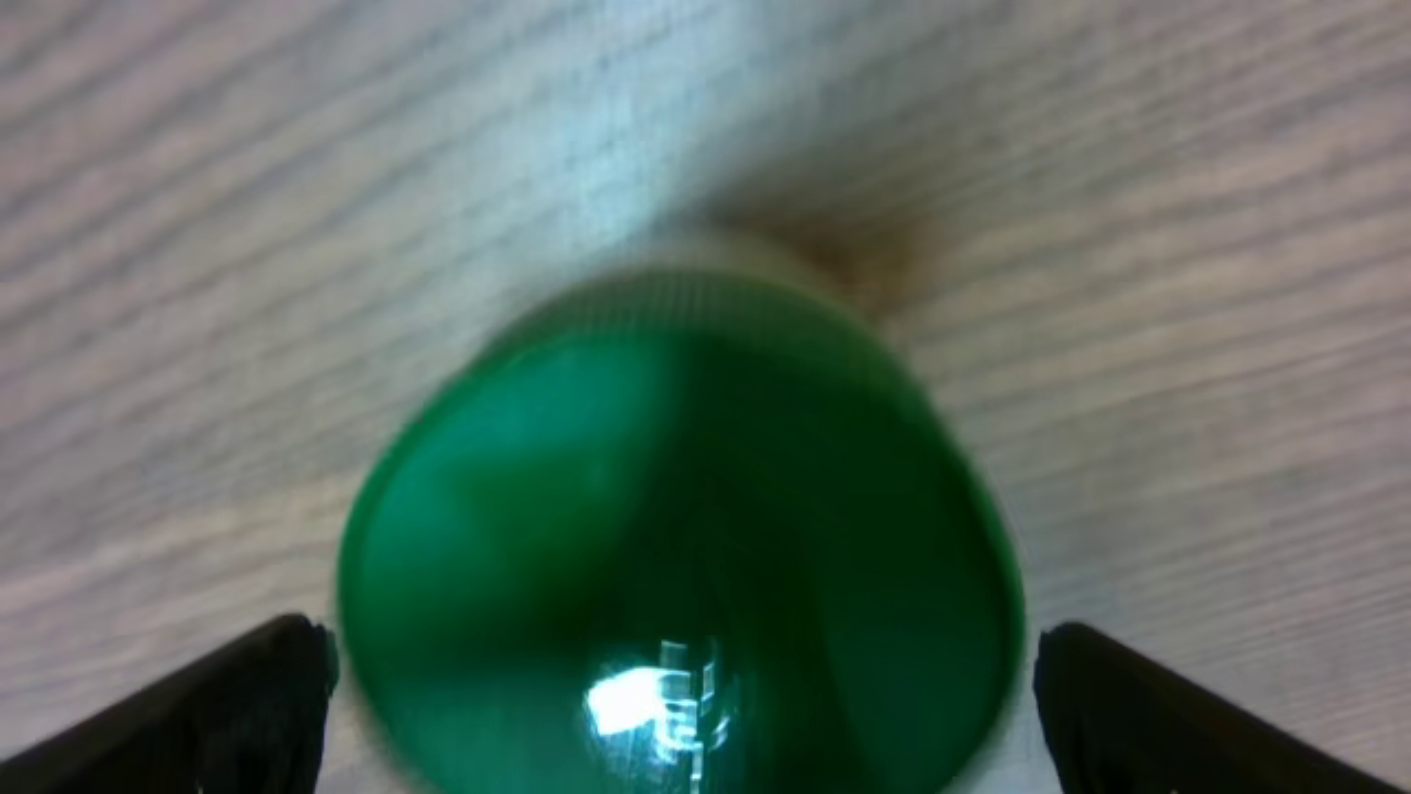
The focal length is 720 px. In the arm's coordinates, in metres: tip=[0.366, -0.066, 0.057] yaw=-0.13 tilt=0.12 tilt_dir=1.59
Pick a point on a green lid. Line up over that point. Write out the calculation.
Green lid: pixel (677, 581)
Going straight down, the gripper lands at: (705, 468)
Offset right in the picture ≈ -0.002 m
Offset up in the picture ≈ 0.025 m (measured parallel to the ground, though from here the point appears below the landing spot)
Picture right, in the arm's axes = (cos(yaw), sin(yaw)) = (cos(-0.13), sin(-0.13)) = (0.992, -0.130)
Picture up, in the arm's axes = (-sin(yaw), cos(yaw)) = (0.130, 0.992)
Move = offset right × picture right + offset up × picture up = -0.002 × (0.992, -0.130) + 0.025 × (0.130, 0.992) = (0.001, 0.025) m
New position = tip + move = (0.366, -0.066) + (0.001, 0.025) = (0.367, -0.041) m
Distance to move = √(0.001² + 0.025²) = 0.025 m
Lined up before the move (within 0.02 m)? 0.025 ≥ 0.02, so no
